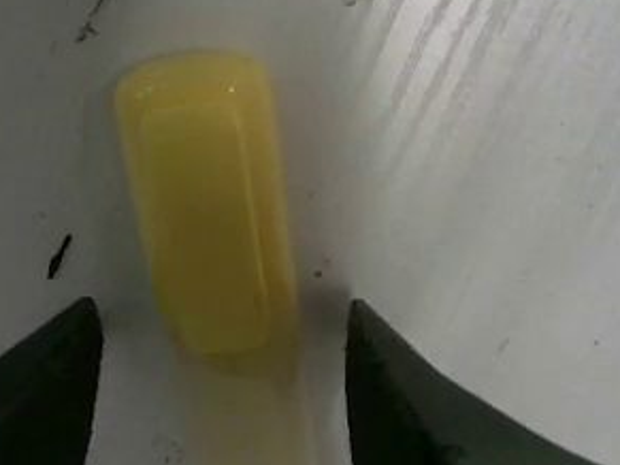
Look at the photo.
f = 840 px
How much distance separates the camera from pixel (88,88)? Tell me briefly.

Maybe 131mm.

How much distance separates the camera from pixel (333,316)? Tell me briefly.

Maybe 151mm.

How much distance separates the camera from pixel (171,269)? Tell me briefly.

Maybe 134mm.

